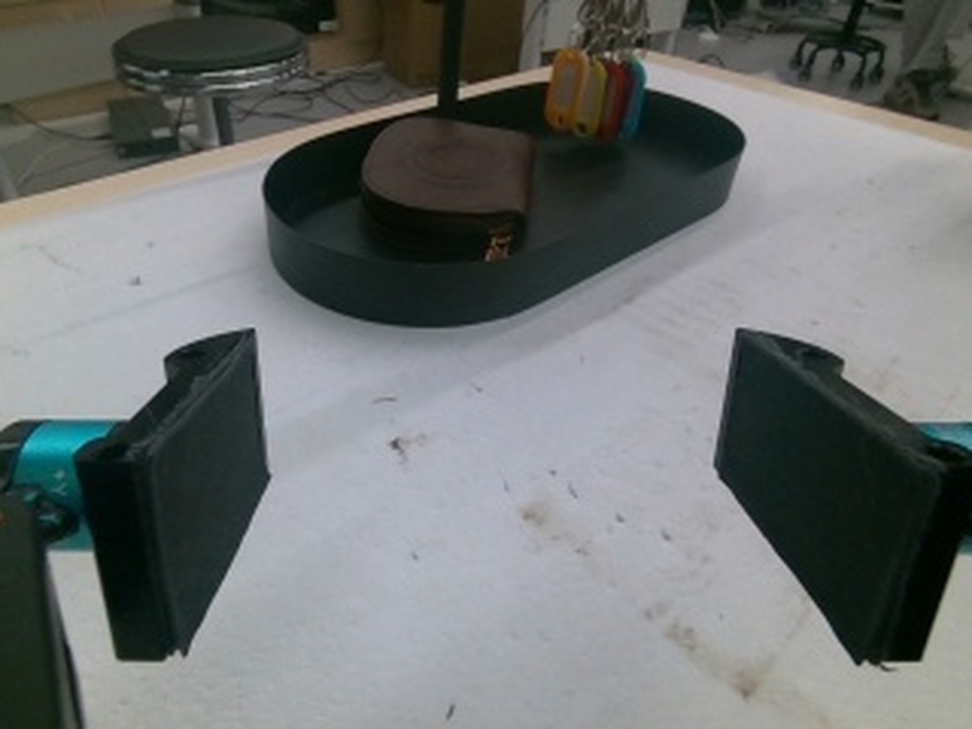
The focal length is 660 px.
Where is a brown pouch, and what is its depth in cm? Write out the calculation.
Position in the image: (444, 168)
Endpoints: (364, 178), (526, 201)
Apparent size = sqrt((526 - 364)**2 + (201 - 178)**2) = 164 px
Real size ~ 8.0 cm
Depth = focal length * real size / apparent size = 660 * 8.0 / 164 = 32.2 cm
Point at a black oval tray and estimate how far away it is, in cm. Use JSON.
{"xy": [621, 220], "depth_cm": 30.3}
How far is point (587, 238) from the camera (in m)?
0.29
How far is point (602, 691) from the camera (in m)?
0.16
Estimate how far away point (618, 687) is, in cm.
16.2
